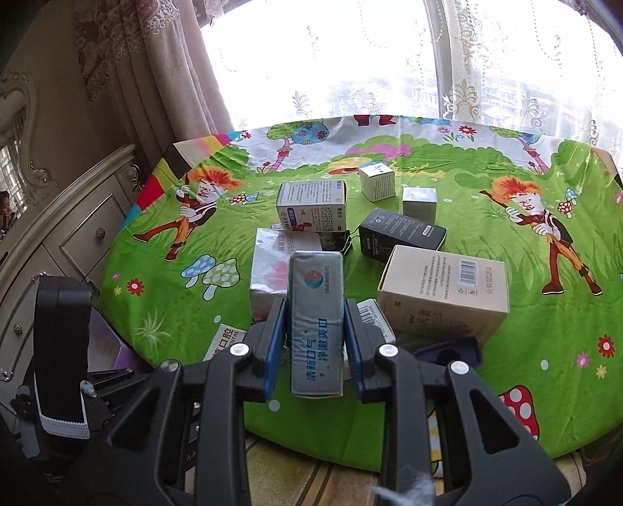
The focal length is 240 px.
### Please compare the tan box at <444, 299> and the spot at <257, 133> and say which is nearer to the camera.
The tan box at <444, 299>

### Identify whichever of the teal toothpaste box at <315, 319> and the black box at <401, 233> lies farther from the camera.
The black box

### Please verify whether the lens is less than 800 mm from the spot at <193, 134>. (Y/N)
Y

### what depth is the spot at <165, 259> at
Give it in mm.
334 mm

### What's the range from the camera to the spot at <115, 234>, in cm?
47 cm

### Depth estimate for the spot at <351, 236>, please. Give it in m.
0.29 m

